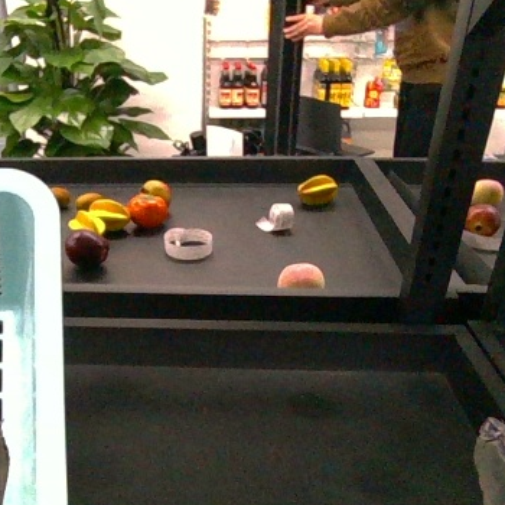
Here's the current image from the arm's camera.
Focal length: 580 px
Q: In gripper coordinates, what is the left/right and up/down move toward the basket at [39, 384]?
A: 9.3 centimetres left, 14.5 centimetres down
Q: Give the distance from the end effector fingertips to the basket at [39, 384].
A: 26.3 centimetres
